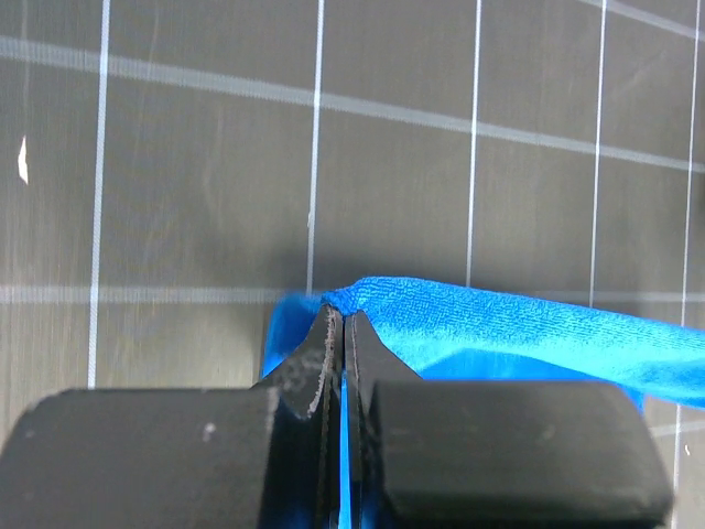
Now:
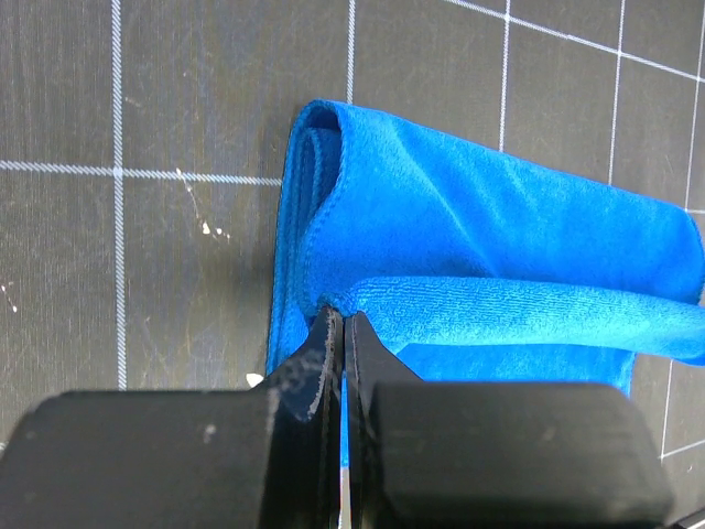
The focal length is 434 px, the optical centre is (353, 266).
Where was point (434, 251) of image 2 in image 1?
out of view
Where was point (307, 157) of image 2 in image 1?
hidden
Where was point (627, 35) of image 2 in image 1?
[600, 278]
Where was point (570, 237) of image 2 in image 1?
hidden
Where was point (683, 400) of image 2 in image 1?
out of view
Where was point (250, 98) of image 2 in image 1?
hidden
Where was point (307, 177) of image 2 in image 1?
hidden
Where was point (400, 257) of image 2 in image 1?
out of view
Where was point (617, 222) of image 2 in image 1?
hidden
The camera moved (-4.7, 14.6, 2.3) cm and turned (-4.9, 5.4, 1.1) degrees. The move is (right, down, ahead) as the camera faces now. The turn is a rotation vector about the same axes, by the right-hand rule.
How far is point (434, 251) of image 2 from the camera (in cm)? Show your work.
Same point in image 1: out of view, so can't triangulate
Estimated depth ≈ 22.6 cm
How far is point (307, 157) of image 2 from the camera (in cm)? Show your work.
Same point in image 1: hidden, so can't triangulate
Estimated depth ≈ 20.3 cm
